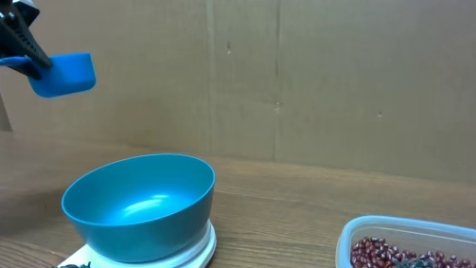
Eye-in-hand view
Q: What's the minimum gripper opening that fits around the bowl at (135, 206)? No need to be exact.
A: 14 cm.
